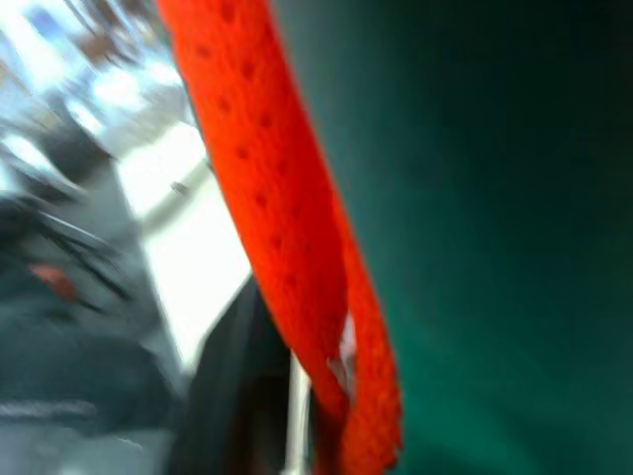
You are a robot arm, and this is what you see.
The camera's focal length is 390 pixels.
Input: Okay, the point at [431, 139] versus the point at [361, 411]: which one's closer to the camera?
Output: The point at [431, 139] is nearer.
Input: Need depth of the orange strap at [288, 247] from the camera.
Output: About 60 mm from the camera.
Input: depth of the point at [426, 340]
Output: The camera is 59 mm from the point at [426, 340].
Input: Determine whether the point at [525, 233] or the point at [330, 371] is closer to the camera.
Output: the point at [525, 233]
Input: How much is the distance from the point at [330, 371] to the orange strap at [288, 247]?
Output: roughly 21 mm
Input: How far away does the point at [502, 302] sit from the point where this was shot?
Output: Maybe 45 mm.
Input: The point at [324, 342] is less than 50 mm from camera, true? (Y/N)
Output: N
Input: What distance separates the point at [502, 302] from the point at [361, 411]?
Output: roughly 30 mm
